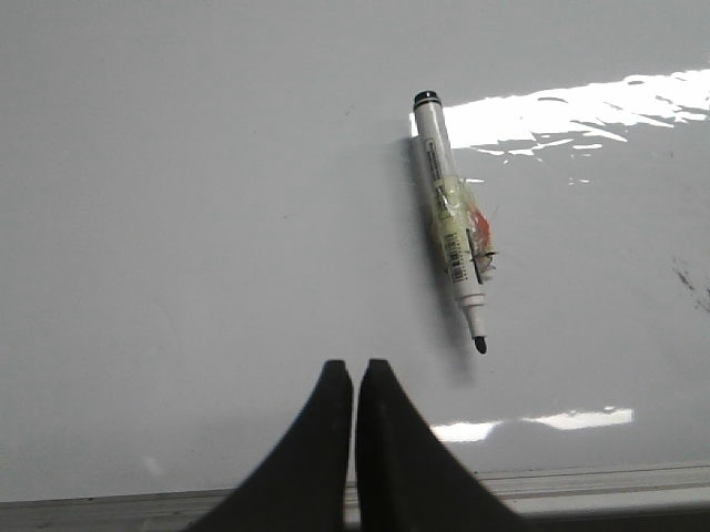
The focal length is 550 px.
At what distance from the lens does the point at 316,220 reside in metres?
0.29

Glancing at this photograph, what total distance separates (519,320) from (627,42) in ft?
0.58

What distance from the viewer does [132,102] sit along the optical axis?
31.9 cm

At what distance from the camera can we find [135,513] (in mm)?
244

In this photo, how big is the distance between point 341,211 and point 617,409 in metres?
0.16

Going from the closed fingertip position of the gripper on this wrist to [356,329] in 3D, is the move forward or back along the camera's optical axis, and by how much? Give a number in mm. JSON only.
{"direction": "forward", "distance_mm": 154}

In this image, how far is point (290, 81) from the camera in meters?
0.32

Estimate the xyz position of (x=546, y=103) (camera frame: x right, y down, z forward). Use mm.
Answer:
(107, -79, 308)

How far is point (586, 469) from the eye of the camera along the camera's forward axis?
24.5cm

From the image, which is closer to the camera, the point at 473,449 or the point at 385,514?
the point at 385,514

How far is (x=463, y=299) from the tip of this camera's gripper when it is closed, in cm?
14.4

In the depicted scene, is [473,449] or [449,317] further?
[449,317]

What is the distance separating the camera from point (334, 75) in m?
0.32

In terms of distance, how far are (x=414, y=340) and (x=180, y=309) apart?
11.8 cm

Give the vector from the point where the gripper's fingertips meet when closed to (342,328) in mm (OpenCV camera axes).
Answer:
(-6, 9, 154)

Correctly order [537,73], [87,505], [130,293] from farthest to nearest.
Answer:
[537,73], [130,293], [87,505]

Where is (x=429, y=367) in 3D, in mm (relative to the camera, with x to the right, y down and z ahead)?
(36, 59, 263)

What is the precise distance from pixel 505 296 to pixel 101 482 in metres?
0.21

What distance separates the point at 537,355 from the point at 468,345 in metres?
0.03

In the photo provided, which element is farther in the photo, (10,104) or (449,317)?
(10,104)

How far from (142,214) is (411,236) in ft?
0.47

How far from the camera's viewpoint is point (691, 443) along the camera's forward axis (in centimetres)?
24.8

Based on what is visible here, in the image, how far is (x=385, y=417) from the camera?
88 millimetres

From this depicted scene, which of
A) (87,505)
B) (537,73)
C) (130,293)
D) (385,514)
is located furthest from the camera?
(537,73)

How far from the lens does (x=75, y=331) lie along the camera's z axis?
10.83 inches

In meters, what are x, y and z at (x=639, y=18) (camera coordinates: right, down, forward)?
(0.166, -0.132, 0.323)

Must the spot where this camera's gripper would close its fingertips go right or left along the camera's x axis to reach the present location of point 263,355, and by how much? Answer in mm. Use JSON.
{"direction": "left", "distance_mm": 45}
